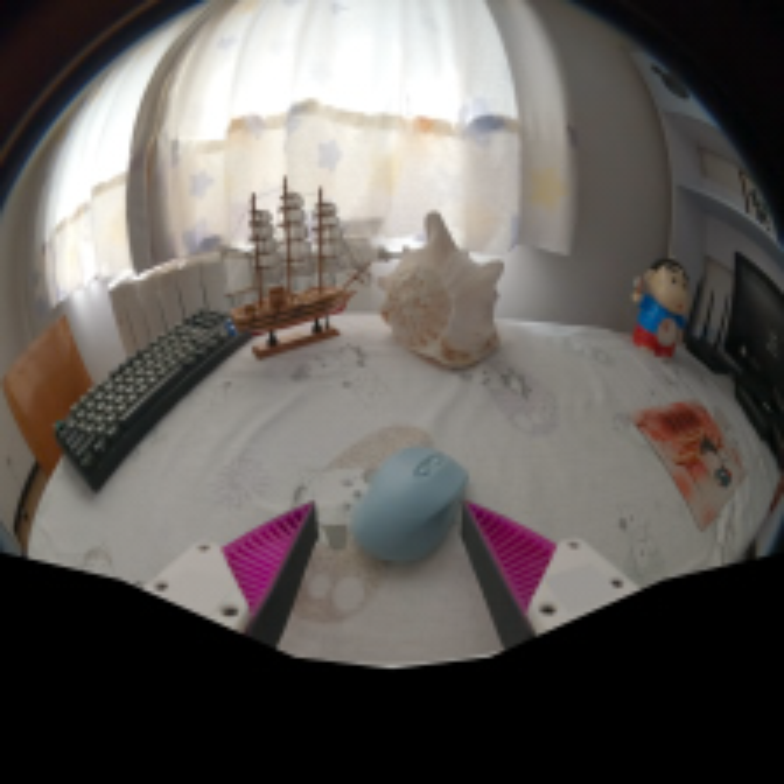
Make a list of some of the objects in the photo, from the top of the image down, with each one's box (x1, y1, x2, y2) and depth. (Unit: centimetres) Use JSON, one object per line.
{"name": "wooden model ship", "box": [231, 178, 368, 360], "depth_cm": 36.7}
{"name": "white conch shell", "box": [378, 214, 504, 368], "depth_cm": 37.2}
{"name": "blue computer mouse", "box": [350, 448, 469, 564], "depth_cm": 18.1}

